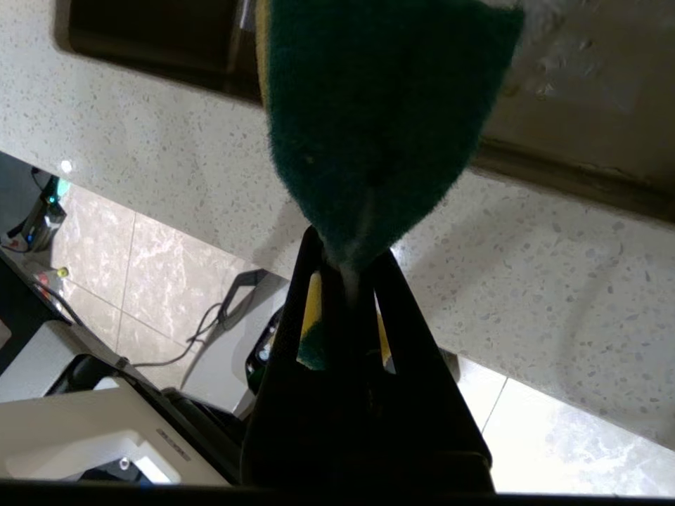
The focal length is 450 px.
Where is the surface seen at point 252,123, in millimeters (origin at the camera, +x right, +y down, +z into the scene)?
(-54, -82, 284)

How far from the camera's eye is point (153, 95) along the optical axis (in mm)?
311

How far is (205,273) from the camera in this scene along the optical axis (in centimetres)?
135.9

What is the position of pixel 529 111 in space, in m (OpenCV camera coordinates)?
(0.167, -0.124, 0.412)

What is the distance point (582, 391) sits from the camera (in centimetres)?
24.2

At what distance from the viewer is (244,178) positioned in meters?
0.294

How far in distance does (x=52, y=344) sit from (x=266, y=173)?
0.302 meters

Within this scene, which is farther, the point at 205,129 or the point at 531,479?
the point at 531,479

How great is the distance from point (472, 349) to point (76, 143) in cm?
33.0

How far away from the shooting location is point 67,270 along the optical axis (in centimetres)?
158.1

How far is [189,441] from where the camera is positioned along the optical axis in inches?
16.46

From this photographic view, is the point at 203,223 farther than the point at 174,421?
No

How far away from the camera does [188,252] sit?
137.1 centimetres

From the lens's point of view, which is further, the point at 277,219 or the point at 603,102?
the point at 603,102

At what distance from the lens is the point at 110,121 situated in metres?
0.332

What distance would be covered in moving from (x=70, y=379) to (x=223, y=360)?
72.2 centimetres

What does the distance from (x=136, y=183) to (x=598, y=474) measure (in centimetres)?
116.7

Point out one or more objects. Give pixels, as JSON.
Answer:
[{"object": "sponge", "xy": [376, 120]}]
